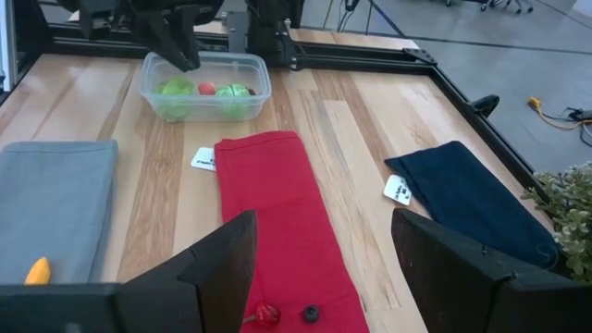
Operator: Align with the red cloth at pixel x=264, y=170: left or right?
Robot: left
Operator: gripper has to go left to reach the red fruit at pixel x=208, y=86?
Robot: yep
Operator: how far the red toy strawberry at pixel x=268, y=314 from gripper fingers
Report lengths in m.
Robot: around 0.178m
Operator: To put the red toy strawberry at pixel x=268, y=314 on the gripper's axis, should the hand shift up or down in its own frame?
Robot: down
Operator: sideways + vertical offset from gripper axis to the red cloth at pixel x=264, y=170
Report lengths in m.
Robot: 0.052m to the left, 0.079m down
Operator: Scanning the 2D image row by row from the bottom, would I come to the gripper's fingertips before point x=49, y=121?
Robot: yep
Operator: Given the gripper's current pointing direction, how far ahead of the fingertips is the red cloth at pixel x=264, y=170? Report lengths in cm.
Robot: around 25.4cm
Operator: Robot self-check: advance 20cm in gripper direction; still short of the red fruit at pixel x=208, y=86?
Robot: yep
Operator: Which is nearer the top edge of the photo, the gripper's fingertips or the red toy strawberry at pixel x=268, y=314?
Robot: the gripper's fingertips
